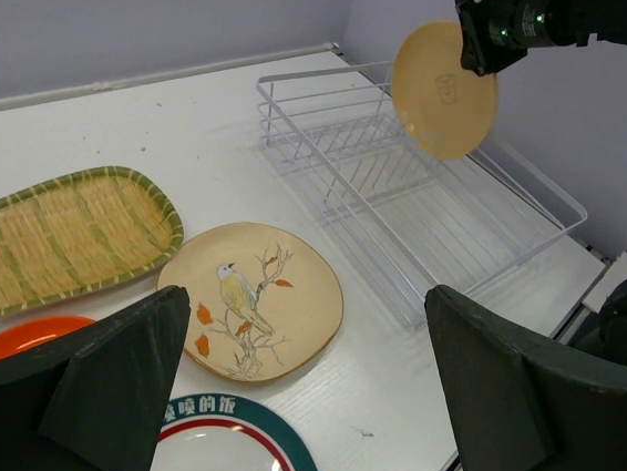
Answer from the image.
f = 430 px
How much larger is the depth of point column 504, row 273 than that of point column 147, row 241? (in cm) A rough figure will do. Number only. 13
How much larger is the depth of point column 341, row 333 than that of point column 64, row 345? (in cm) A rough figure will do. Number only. 40
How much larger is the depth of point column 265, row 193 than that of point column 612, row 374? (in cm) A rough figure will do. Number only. 55
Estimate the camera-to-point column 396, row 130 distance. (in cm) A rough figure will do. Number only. 81
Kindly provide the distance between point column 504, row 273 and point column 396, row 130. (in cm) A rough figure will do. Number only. 34
